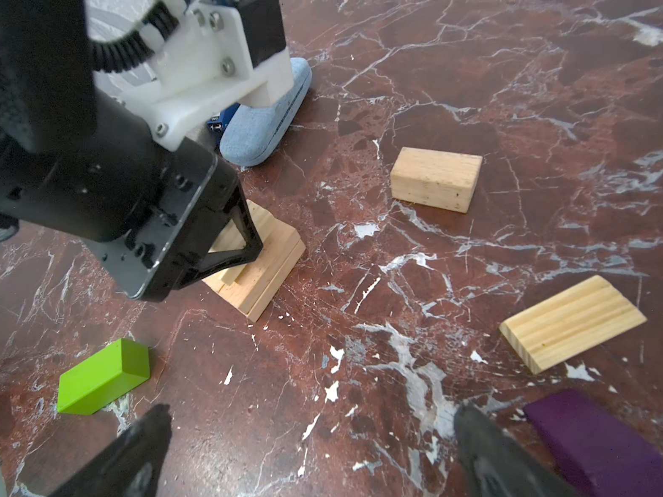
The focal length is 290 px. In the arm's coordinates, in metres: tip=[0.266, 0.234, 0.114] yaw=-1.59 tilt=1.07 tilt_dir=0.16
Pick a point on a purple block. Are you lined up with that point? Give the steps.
Purple block: at (608, 461)
Going straight down, the gripper lands at: (359, 433)
Offset right in the picture ~ 0.111 m
Offset up in the picture ~ -0.013 m
Picture right, in the arm's axes = (cos(yaw), sin(yaw)) = (cos(-1.59), sin(-1.59)) = (-0.019, -1.000)
Picture up, in the arm's axes = (-sin(yaw), cos(yaw)) = (1.000, -0.019)
Move = offset right * picture right + offset up * picture up = 0.111 * (-0.019, -1.000) + (-0.013) * (1.000, -0.019) = (-0.015, -0.111) m
Target = tip + move = (0.266, 0.234) + (-0.015, -0.111) = (0.251, 0.123) m
Length of the move = sqrt((-0.015)**2 + (-0.111)**2) = 0.112 m
Lined up (within 0.02 m)? 0.112 >= 0.02, so no
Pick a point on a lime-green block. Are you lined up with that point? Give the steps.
Lime-green block: at (115, 370)
Going straight down, the gripper lands at: (359, 433)
Offset right in the picture ~ -0.182 m
Offset up in the picture ~ 0.044 m
Picture right, in the arm's axes = (cos(yaw), sin(yaw)) = (cos(-1.59), sin(-1.59)) = (-0.019, -1.000)
Picture up, in the arm's axes = (-sin(yaw), cos(yaw)) = (1.000, -0.019)
Move = offset right * picture right + offset up * picture up = -0.182 * (-0.019, -1.000) + 0.044 * (1.000, -0.019) = (0.047, 0.181) m
Target = tip + move = (0.266, 0.234) + (0.047, 0.181) = (0.313, 0.415) m
Length of the move = sqrt(0.047**2 + 0.181**2) = 0.187 m
Lined up (within 0.02 m)? 0.187 >= 0.02, so no
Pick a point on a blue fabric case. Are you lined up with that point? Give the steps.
Blue fabric case: at (256, 129)
Going straight down, the gripper lands at: (359, 433)
Offset right in the picture ~ -0.075 m
Offset up in the picture ~ 0.265 m
Picture right, in the arm's axes = (cos(yaw), sin(yaw)) = (cos(-1.59), sin(-1.59)) = (-0.019, -1.000)
Picture up, in the arm's axes = (-sin(yaw), cos(yaw)) = (1.000, -0.019)
Move = offset right * picture right + offset up * picture up = -0.075 * (-0.019, -1.000) + 0.265 * (1.000, -0.019) = (0.266, 0.070) m
Target = tip + move = (0.266, 0.234) + (0.266, 0.070) = (0.532, 0.304) m
Length of the move = sqrt(0.266**2 + 0.070**2) = 0.275 m
Lined up (within 0.02 m)? 0.275 >= 0.02, so no
